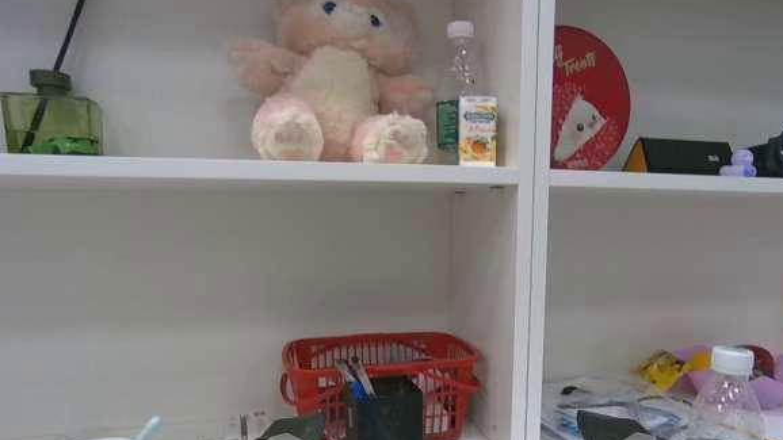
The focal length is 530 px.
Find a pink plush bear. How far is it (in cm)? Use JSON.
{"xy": [344, 99], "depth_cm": 62.1}
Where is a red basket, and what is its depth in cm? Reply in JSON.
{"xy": [440, 363], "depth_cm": 64.8}
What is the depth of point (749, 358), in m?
0.45
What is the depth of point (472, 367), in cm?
67.9
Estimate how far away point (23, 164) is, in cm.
45.5
